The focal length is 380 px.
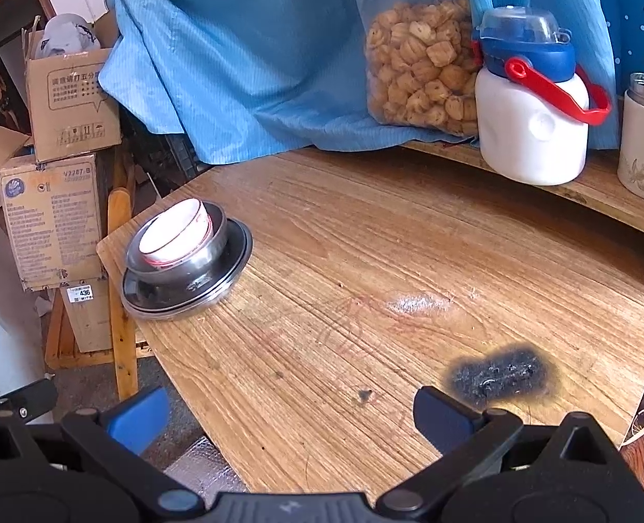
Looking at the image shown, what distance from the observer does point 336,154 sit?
0.595 meters

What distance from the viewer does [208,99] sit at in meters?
0.603

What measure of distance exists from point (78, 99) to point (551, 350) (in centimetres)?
75.4

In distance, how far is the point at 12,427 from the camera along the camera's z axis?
0.057 metres

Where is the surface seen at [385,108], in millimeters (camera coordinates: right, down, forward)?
(80, -189, 441)

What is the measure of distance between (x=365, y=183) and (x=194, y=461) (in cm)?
90.3

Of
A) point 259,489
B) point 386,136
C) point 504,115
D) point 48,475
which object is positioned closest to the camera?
point 48,475

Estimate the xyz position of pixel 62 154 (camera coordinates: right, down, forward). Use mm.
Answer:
(-461, -208, 557)

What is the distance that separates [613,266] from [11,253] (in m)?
2.668

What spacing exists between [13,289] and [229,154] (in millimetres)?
1787

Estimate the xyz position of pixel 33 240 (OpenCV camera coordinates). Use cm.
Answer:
(-57.0, -5.6, 60.4)

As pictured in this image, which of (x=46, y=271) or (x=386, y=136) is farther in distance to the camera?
(x=46, y=271)

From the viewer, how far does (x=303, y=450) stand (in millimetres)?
248

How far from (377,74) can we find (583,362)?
0.376 meters

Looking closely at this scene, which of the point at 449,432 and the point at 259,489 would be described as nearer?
the point at 449,432

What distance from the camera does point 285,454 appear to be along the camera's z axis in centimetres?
24.8

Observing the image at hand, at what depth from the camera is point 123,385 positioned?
0.875 meters

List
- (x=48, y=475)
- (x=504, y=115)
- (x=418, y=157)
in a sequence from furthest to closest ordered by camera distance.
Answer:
(x=418, y=157)
(x=504, y=115)
(x=48, y=475)

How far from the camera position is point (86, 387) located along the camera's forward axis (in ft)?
4.263

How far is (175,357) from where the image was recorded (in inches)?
13.53

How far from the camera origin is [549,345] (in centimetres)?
26.2

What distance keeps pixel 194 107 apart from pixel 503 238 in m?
0.518

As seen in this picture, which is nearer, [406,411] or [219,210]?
[406,411]
